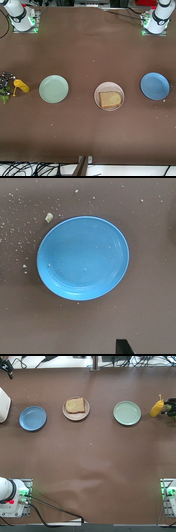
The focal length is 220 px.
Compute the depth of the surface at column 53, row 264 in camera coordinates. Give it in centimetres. 47.2
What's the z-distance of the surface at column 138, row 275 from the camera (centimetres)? 53.0
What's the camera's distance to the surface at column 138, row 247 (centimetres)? 49.6
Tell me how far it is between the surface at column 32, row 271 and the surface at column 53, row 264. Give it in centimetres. 5.2
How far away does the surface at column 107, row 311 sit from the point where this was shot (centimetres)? 56.4
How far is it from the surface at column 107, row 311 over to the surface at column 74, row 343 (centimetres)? 13.6
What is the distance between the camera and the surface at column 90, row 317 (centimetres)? 56.4
